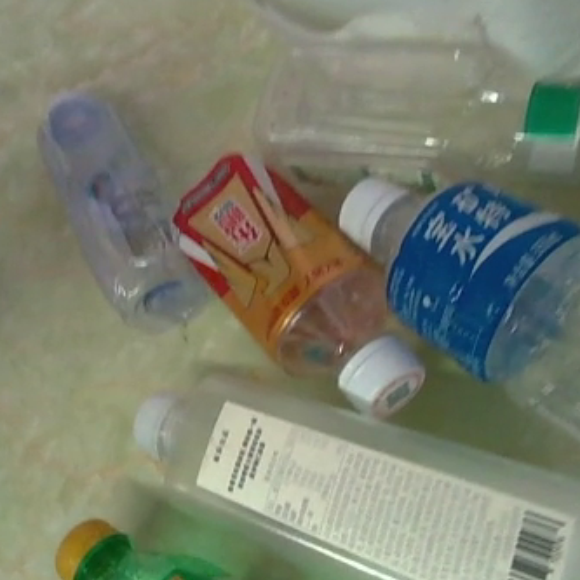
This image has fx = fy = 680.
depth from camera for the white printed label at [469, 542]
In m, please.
0.198 m
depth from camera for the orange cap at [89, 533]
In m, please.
0.289 m
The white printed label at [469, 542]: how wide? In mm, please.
32 mm
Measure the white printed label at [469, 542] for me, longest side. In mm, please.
123 mm
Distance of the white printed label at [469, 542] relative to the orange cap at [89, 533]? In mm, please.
164 mm
